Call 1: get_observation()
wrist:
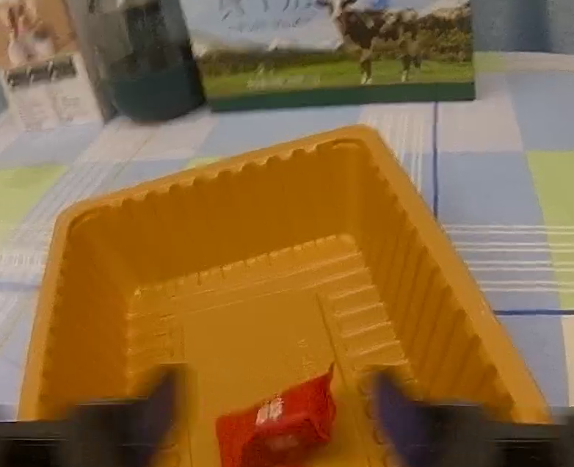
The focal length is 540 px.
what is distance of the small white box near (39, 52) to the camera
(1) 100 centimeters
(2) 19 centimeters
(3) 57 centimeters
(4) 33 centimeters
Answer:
3
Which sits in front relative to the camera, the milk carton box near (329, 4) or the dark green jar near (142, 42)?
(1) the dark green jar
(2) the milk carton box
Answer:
2
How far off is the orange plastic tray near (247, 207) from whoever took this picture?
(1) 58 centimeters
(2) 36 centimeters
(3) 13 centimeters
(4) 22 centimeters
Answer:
2
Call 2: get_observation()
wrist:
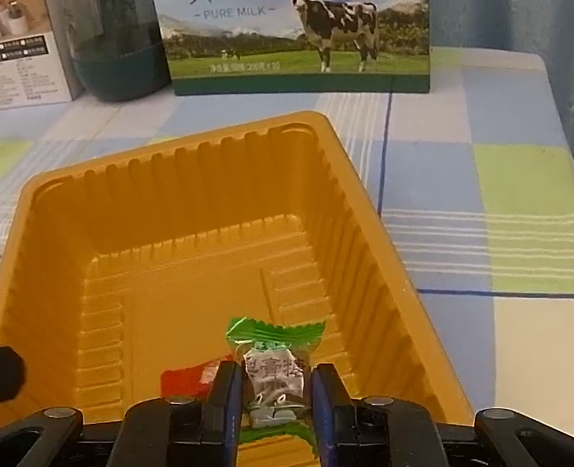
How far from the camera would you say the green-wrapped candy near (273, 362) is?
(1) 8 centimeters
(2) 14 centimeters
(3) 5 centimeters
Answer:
2
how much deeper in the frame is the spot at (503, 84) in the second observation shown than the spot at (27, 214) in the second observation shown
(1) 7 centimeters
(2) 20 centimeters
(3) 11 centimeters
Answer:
2
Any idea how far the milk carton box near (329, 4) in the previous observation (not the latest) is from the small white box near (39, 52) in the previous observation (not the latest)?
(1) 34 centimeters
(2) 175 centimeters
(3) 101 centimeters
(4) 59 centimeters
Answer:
1
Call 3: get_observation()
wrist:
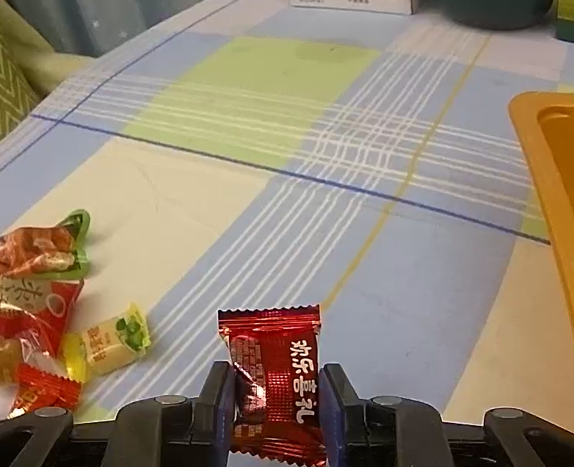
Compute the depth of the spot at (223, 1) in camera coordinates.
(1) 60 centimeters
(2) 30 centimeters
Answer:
1
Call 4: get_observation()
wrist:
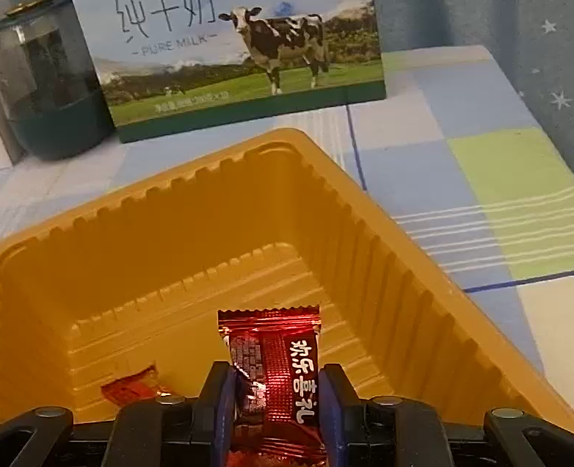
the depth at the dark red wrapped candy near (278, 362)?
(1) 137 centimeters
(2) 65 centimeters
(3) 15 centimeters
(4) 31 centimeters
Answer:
3
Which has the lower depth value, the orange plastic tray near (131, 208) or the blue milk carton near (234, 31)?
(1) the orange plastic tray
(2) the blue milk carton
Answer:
1
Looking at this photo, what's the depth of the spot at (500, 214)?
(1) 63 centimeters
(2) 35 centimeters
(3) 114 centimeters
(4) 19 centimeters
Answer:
2
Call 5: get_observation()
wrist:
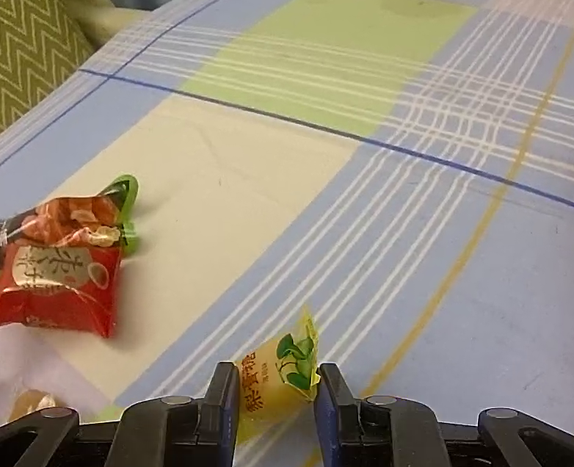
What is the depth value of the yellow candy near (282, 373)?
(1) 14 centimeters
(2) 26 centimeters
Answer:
1
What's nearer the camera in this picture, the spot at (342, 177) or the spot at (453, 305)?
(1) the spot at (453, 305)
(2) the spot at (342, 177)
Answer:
1
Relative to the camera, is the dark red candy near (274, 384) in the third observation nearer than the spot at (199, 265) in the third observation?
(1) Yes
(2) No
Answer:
1
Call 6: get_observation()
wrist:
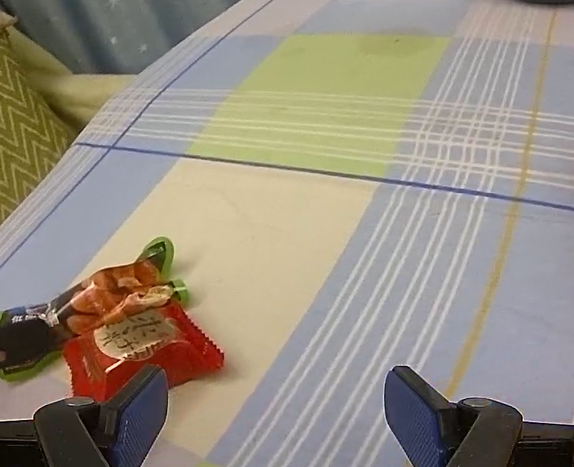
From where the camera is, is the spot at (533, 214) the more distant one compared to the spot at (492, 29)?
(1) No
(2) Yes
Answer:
1
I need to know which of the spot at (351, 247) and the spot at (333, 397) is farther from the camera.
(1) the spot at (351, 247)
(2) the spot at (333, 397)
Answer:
1
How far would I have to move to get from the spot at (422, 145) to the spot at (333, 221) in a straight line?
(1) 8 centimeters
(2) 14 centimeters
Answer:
1
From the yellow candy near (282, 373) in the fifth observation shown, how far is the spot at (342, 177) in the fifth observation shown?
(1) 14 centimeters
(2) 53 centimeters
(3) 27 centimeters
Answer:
1
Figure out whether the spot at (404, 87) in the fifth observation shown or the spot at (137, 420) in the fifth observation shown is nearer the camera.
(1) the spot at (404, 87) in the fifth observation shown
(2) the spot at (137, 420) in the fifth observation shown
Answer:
2
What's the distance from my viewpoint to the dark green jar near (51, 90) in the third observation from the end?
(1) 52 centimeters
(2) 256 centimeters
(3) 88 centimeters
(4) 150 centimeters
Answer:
1
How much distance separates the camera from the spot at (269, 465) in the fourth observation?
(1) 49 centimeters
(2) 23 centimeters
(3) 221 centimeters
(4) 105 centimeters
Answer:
2
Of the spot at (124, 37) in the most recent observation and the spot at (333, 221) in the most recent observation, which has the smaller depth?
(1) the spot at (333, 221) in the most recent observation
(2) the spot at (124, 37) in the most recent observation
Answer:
1
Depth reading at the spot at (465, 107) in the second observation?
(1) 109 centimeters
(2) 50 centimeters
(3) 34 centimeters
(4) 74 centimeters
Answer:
2
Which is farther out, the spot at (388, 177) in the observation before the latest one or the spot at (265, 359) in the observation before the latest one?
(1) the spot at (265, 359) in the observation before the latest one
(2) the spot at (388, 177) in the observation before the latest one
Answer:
2
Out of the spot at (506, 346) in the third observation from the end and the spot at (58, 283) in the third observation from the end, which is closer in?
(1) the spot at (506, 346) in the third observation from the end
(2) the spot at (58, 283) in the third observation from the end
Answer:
1
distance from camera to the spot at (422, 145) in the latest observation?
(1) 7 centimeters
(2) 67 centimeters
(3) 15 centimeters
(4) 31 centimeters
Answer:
4
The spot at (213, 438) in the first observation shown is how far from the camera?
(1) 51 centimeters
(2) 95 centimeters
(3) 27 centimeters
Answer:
3
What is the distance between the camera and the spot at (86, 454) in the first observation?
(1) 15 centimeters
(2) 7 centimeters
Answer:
2
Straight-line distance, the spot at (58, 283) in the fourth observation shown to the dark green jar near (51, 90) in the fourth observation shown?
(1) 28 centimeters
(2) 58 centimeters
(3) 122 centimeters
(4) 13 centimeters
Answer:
1
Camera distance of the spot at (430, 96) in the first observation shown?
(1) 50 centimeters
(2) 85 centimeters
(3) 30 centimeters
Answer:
1
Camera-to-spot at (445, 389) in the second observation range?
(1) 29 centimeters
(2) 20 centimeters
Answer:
2
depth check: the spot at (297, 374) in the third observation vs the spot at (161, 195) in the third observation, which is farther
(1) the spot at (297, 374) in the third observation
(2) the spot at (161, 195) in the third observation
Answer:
2
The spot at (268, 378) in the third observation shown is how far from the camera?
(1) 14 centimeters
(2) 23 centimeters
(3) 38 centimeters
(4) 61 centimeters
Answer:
1
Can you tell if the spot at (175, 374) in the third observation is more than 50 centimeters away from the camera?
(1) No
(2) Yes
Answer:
1
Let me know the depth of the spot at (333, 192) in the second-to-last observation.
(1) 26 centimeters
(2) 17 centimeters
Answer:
1
